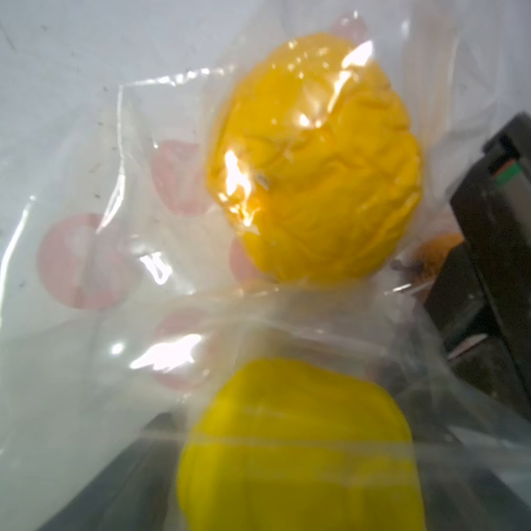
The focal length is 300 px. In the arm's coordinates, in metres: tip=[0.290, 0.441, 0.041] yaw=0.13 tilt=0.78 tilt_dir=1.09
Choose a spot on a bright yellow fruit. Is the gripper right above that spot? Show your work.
Bright yellow fruit: at (314, 159)
Spot straight below the gripper: (261, 407)
Error right in the picture ≈ -0.004 m
Error up in the picture ≈ 0.075 m
Picture right, in the arm's axes = (cos(yaw), sin(yaw)) = (cos(0.13), sin(0.13)) = (0.992, 0.130)
Picture up, in the arm's axes = (-sin(yaw), cos(yaw)) = (-0.130, 0.992)
Move = error right × picture right + error up × picture up = -0.004 × (0.992, 0.130) + 0.075 × (-0.130, 0.992) = (-0.014, 0.074) m
Goal = tip + move = (0.290, 0.441) + (-0.014, 0.074) = (0.276, 0.515) m
Distance to move = √((-0.014)² + 0.074²) = 0.075 m
Lined up (within 0.02 m)? 0.075 ≥ 0.02, so no
